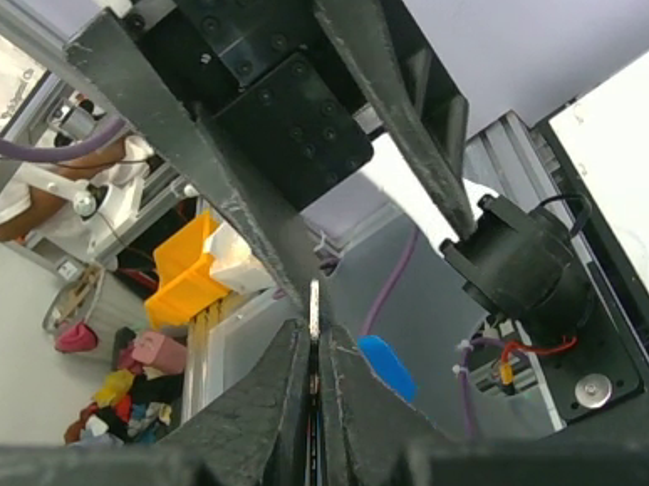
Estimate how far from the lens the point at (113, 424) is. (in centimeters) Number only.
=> 233.5
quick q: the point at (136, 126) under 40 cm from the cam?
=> yes
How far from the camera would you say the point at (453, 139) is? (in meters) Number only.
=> 0.215
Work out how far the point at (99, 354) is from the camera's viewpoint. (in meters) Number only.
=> 2.615
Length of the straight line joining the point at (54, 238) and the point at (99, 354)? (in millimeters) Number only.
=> 1276
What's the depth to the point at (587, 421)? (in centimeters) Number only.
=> 52.3
